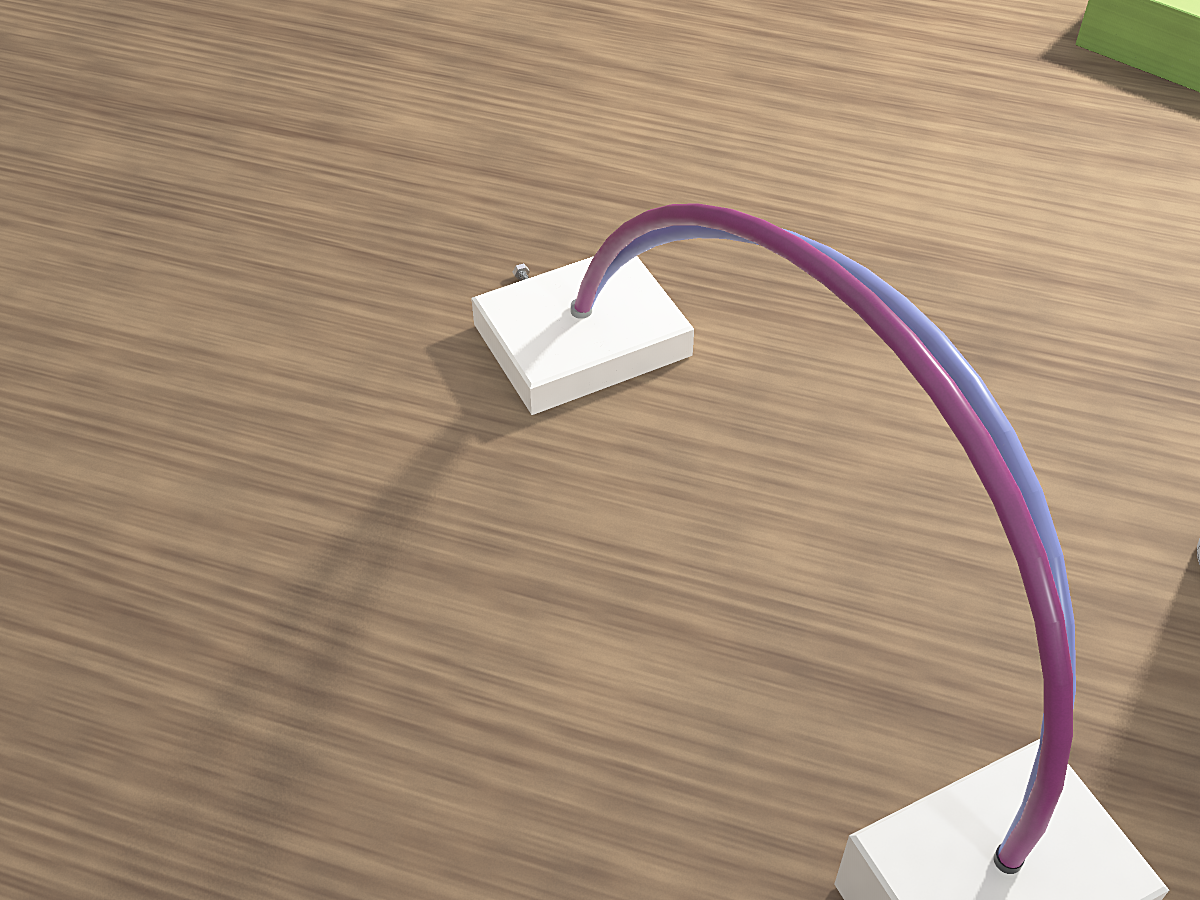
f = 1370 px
closest to lens, the spot at pixel (593, 177) or the spot at pixel (633, 349): The spot at pixel (633, 349)
farther of the spot at pixel (833, 579) and the spot at pixel (1113, 11): The spot at pixel (1113, 11)
depth reading for the spot at pixel (634, 252): 77.0 cm
camera-nearest of the spot at pixel (34, 151) and the spot at pixel (563, 469): The spot at pixel (563, 469)
